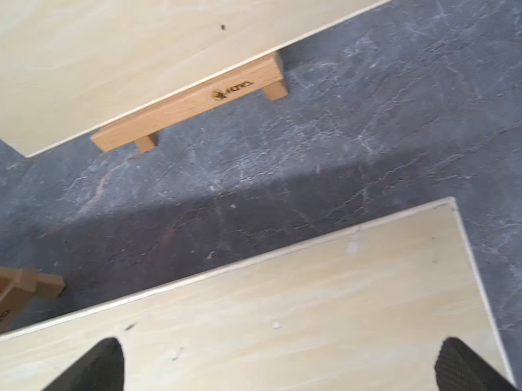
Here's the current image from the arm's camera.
<question>Determine the lateral and vertical displacement of the end effector required to align it with the pale plywood board near (x=54, y=4) in the gripper's frame. Give it in centimeters. Roughly is fine.</question>
<answer>18 to the left, then 9 up</answer>
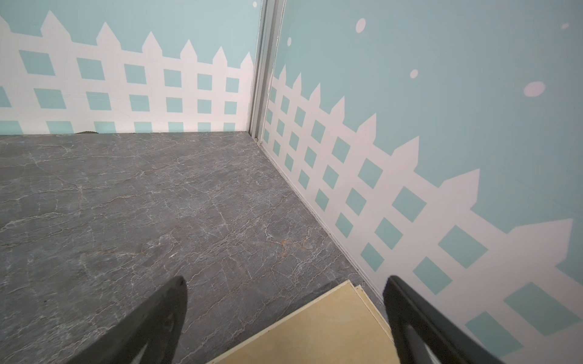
<question>Determine the lateral and vertical displacement of the end effector required to align it with the pale plywood board near (x=332, y=331) in the gripper's frame. Give it in centimeters. Roughly is fine.</question>
<answer>5 to the right, then 13 down</answer>
